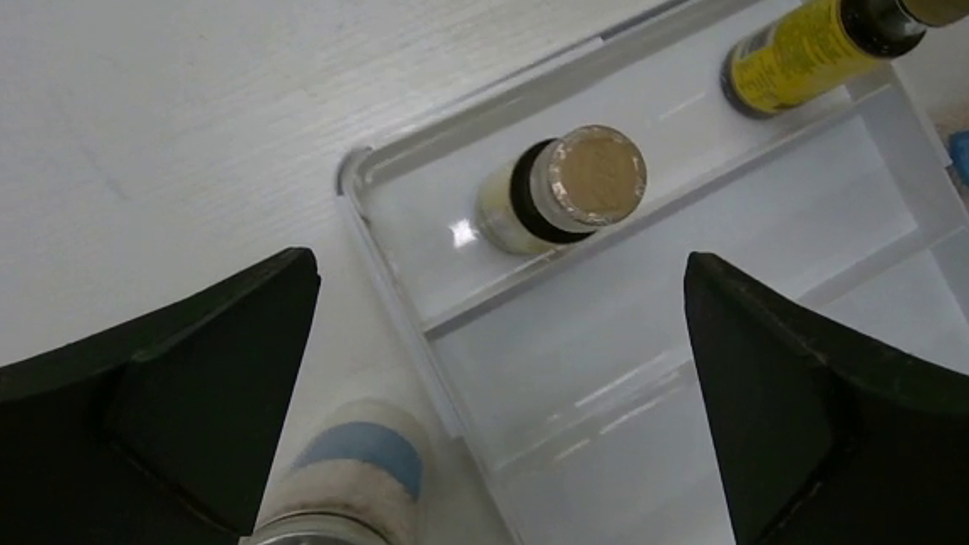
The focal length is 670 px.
how far left or right do the fingers have to go to be in line with the white stepped tray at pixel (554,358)
Measure in centimetres.
2.2cm right, approximately.
Would the gripper still be short of the white stepped tray after advancing 11cm in the direction it points?
no
